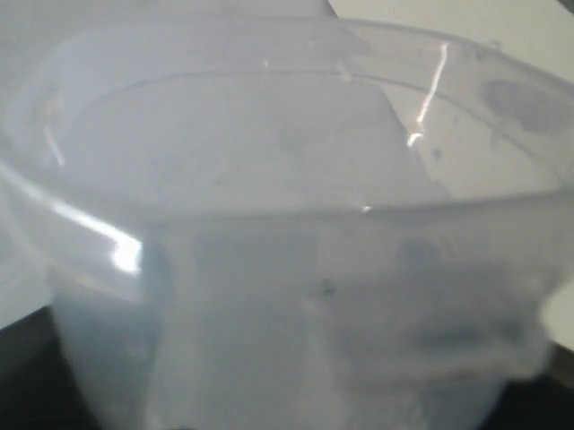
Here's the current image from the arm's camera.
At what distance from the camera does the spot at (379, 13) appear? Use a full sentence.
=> The spot at (379, 13) appears at a camera distance of 38.5 centimeters.
